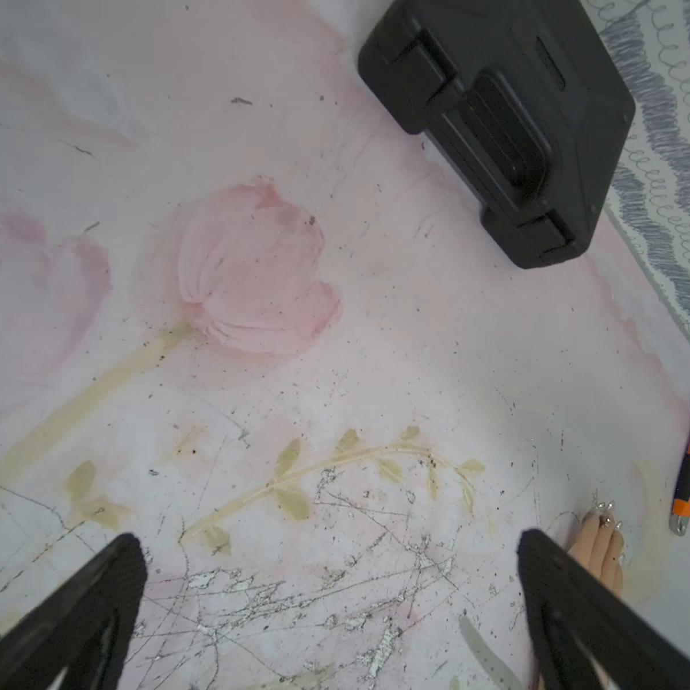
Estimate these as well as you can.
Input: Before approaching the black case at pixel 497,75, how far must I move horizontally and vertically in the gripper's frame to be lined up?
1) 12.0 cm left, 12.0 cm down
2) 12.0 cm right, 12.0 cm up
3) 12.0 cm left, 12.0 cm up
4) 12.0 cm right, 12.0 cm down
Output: 2) 12.0 cm right, 12.0 cm up
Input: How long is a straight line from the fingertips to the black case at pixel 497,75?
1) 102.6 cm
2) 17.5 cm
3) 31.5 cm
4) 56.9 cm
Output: 3) 31.5 cm
